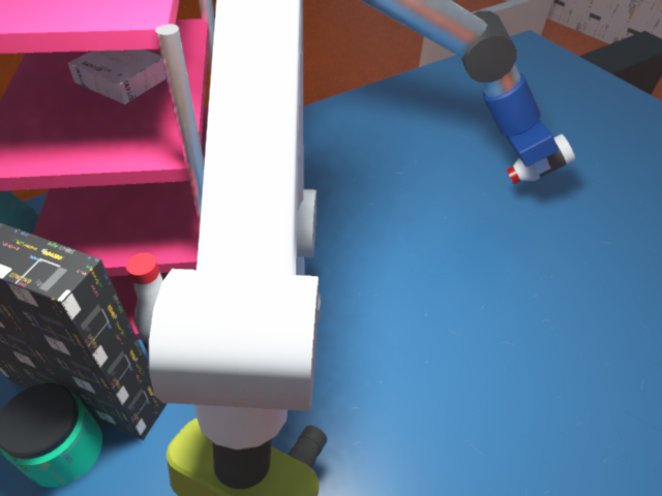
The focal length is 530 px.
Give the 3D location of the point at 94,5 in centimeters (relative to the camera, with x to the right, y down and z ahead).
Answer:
(-20.4, -21.0, 45.7)

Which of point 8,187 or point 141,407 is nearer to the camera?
point 8,187

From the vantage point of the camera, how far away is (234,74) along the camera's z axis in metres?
0.354

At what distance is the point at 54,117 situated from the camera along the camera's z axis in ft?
1.943

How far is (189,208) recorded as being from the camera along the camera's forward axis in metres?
0.710

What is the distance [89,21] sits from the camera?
0.438 meters

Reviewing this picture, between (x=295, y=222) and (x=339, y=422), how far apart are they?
0.413 metres

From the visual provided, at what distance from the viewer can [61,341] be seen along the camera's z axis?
1.683ft

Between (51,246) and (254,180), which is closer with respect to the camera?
(254,180)

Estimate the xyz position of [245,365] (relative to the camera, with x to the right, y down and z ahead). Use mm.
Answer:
(-47, 65, 294)

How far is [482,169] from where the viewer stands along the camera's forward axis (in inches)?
40.77

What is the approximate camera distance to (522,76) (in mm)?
808

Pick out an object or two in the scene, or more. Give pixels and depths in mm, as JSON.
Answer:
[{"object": "jar", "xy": [50, 435], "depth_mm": 565}, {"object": "box", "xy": [71, 332], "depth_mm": 484}]

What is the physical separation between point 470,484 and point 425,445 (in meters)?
0.067

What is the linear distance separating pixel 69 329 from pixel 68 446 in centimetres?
18.1

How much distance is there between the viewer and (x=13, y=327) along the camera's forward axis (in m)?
0.538

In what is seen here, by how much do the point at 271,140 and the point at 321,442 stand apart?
380mm

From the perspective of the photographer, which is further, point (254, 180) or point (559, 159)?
point (559, 159)
